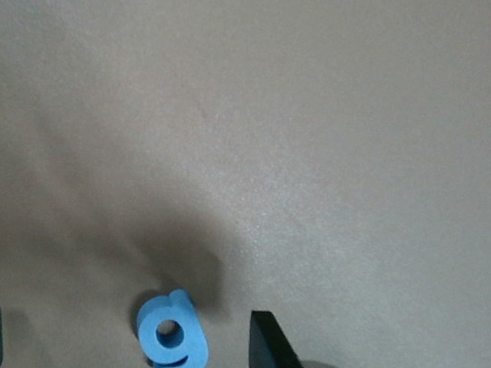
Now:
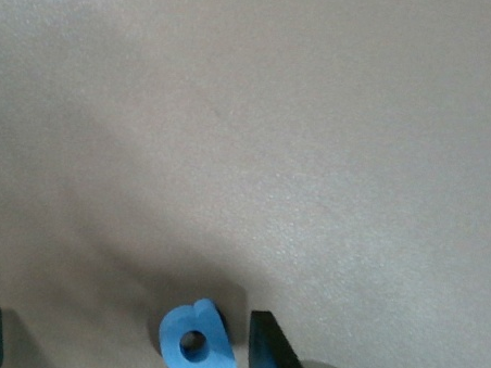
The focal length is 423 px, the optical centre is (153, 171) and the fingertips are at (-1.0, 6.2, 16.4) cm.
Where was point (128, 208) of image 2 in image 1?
[108, 195]
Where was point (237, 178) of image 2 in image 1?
[213, 178]
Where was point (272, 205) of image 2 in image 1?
[242, 207]
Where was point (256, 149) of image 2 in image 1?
[236, 153]
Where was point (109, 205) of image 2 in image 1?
[89, 190]
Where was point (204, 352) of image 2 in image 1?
[179, 338]
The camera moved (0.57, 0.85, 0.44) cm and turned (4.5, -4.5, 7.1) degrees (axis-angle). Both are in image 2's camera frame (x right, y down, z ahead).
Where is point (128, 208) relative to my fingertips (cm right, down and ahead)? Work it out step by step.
Match in image 1: (108, 195)
Lens distortion: small
Without the rotation = (108, 195) rotated by (-4.5, 4.5, -7.1) degrees = (146, 232)
Disparity in y = 232 - 208 = 24 px
Pixels from centre = 232 - 171 = 61 px
Depth = (focal length * move down - pixels from centre * move ahead) / disparity = (423 * 0.85 - 61 * 0.44) / 24 = (359.55 - 26.84) / 24 = 332.71 / 24 = 13.9 cm
Right of the camera = (x - centre x) * depth / focal length = (128 - 153) * 13.9 / 423 = -0.8 cm
Down from the camera = (y - centre y) * depth / focal length = (208 - 171) * 13.9 / 423 = 1.2 cm
From the fingertips = (right, down, depth) - fingertips = (-0.8, 1.2, 13.9) - (-1.0, 6.2, 16.4) = (0.2, -5.0, -2.5) cm
Would closing now pinch that exact spot? no
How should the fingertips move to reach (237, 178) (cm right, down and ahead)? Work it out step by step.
Match in image 1: (213, 178)
Lens distortion: small
Without the rotation = (213, 178) rotated by (-4.5, 4.5, -7.1) degrees = (250, 202)
Disparity in y = 202 - 178 = 24 px
Pixels from centre = 202 - 171 = 31 px
Depth = (focal length * move down - pixels from centre * move ahead) / disparity = (423 * 0.85 - 31 * 0.44) / 24 = (359.55 - 13.64) / 24 = 345.91 / 24 = 14.4 cm
Right of the camera = (x - centre x) * depth / focal length = (237 - 153) * 14.4 / 423 = 2.9 cm
Down from the camera = (y - centre y) * depth / focal length = (178 - 171) * 14.4 / 423 = 0.2 cm
From the fingertips = (right, down, depth) - fingertips = (2.9, 0.2, 14.4) - (-1.0, 6.2, 16.4) = (3.9, -6.0, -2.0) cm
Would closing now pinch that exact spot? no
